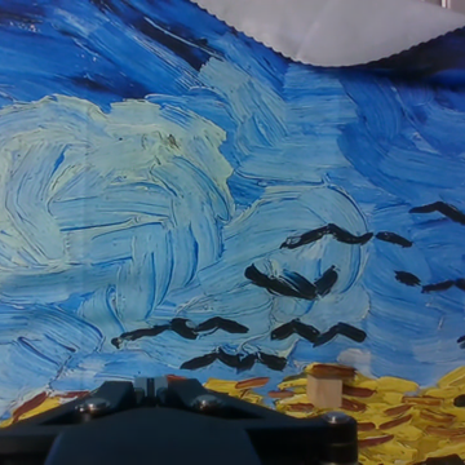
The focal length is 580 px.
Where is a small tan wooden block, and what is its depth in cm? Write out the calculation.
Position in the image: (326, 388)
Edge pixels: (306, 390), (341, 393)
Size in the image = sqrt((341 - 306)^2 + (393 - 390)^2) = 35 px
Physical size: about 2.5 cm
Distance = focal length * physical size / size in the image = 580 * 2.5 / 35 = 41.4 cm
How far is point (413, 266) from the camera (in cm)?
45.3
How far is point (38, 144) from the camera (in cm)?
41.9
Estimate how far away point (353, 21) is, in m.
0.45
